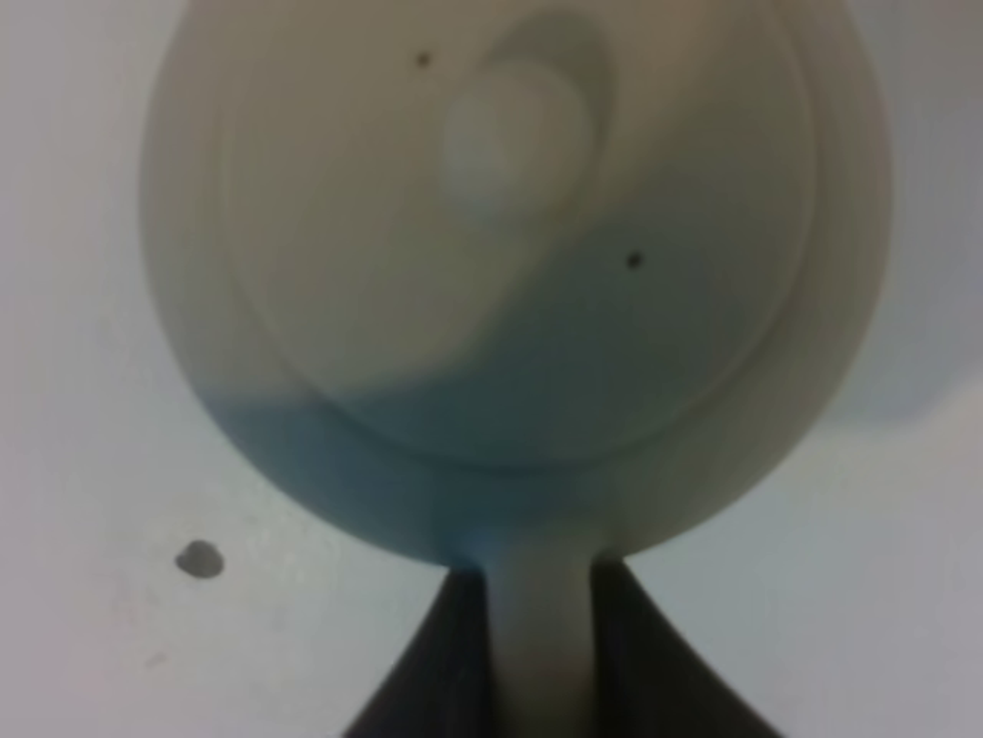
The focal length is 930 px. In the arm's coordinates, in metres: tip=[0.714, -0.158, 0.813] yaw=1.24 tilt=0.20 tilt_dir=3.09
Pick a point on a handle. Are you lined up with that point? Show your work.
Handle: at (544, 692)
Spot straight below the gripper: (514, 604)
Error right in the image ≈ 0.004 m
Error up in the image ≈ 0.000 m
Image right, in the arm's axes = (cos(yaw), sin(yaw)) = (cos(1.24), sin(1.24)) = (0.325, 0.946)
Image up, in the arm's axes = (-sin(yaw), cos(yaw)) = (-0.946, 0.325)
Move = error right × image right + error up × image up = 0.004 × (0.325, 0.946) + 0.000 × (-0.946, 0.325) = (0.001, 0.004) m
Target = tip + move = (0.714, -0.158) + (0.001, 0.004) = (0.715, -0.154) m
Length of the move = √(0.001² + 0.004²) = 0.004 m
Lined up (within 0.02 m)? 0.004 < 0.02, so yes
